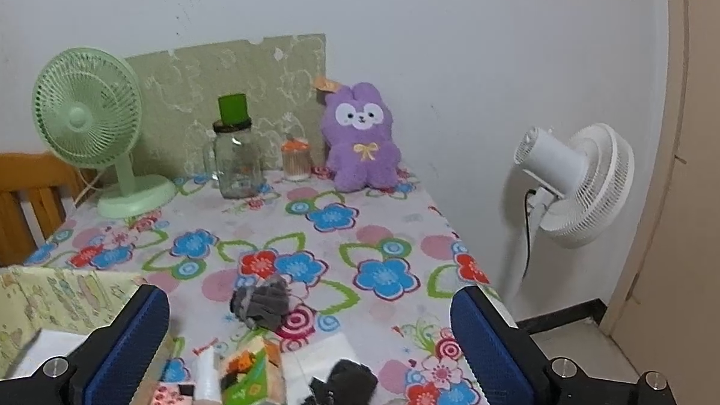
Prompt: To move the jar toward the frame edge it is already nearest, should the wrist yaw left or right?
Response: Right

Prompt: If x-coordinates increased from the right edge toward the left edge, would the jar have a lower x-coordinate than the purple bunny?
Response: No

